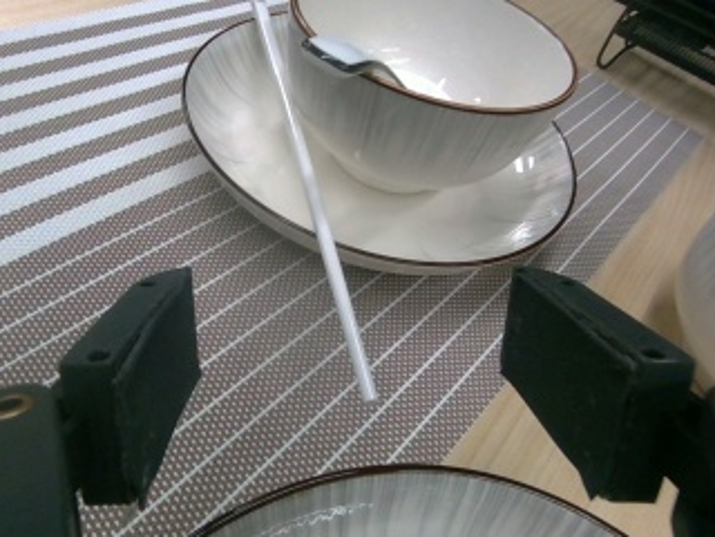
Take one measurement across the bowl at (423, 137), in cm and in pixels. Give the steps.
Real span ≈ 9.9 cm
Opposite edges: (293, 96), (570, 96)
Span in pixels = 570 − 293 = 277 px
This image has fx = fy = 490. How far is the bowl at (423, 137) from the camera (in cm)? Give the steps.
Distance = focal length × real span / span in pixels = 490 × 9.9 / 277 = 17.5 cm
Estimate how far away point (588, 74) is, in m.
0.360
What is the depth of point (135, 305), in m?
0.081
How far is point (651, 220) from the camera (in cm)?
26.3
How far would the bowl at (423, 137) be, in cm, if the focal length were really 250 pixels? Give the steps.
Distance = focal length × real span / span in pixels = 250 × 9.9 / 277 = 8.9 cm
